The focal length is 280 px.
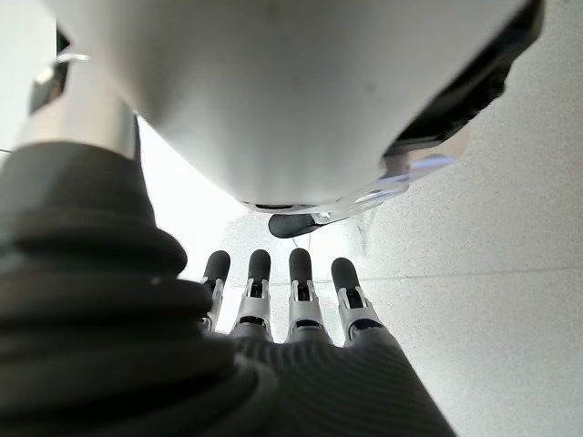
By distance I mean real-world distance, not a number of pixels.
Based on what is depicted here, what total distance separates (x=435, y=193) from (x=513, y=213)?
123 millimetres

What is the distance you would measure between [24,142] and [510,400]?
68.3cm

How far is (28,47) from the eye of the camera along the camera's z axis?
21.52 inches

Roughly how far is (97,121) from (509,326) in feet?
2.123

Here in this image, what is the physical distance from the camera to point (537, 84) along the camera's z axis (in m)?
0.523

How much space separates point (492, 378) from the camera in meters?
0.478

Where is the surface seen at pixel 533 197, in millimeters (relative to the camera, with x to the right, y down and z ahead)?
(448, -8, 505)

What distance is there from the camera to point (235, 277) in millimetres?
620

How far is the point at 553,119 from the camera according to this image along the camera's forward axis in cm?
51.4

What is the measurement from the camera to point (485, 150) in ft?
1.728

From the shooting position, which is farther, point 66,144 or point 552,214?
point 552,214

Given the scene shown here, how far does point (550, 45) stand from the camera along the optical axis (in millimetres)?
526

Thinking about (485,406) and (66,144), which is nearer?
(66,144)

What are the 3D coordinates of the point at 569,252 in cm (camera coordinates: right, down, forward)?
(49.9, 8.5, 49.3)

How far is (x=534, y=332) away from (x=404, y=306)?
20.5cm

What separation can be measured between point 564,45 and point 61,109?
0.773 m

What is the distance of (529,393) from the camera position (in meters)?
0.474

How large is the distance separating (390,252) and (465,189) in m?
0.173

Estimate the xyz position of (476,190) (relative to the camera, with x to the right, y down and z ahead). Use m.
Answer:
(0.363, -0.020, 0.520)

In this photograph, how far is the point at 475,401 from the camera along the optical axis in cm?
47.4
